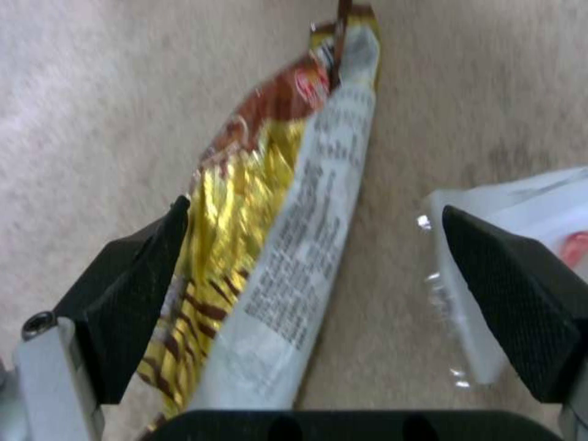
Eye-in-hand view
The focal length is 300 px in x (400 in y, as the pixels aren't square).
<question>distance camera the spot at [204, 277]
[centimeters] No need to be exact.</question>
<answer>Maybe 12 cm.</answer>
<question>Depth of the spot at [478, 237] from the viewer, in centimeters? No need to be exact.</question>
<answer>Approximately 10 cm.</answer>
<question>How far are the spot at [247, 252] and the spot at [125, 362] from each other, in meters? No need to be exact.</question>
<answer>My estimate is 0.06 m.</answer>
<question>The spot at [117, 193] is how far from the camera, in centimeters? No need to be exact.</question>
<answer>Estimated at 19 cm.</answer>
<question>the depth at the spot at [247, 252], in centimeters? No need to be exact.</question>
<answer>Approximately 13 cm.</answer>
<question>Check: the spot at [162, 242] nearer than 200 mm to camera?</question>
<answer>yes</answer>
